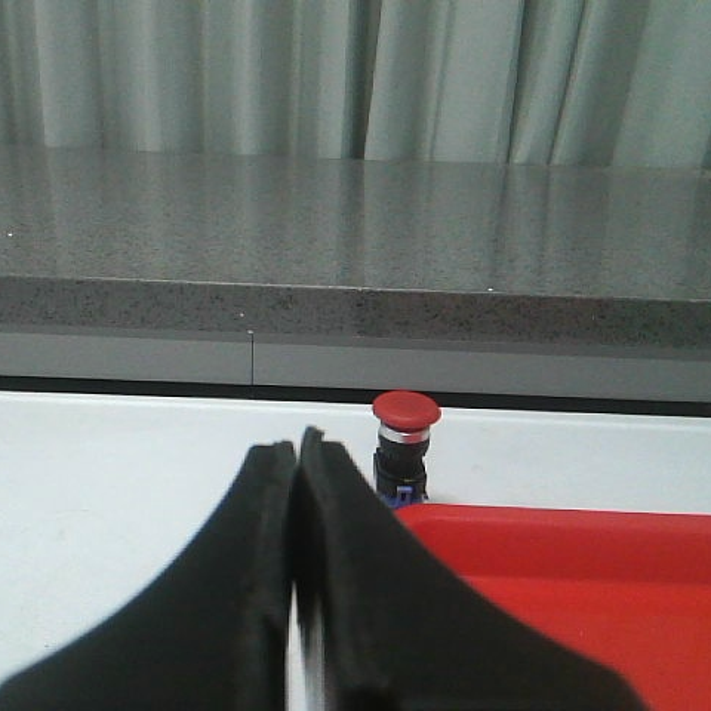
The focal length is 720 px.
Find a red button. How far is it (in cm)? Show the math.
Pixel: (406, 411)
Endpoints: (374, 411), (440, 411)
Span in pixels = 440 − 374 = 66 px
Physical span ≈ 3.7 cm
Depth = focal length × physical span ÷ span in pixels = 720 × 3.7 ÷ 66 = 40.4 cm
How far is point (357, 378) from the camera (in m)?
0.582
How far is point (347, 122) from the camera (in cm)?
109.3
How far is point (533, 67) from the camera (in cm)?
105.9
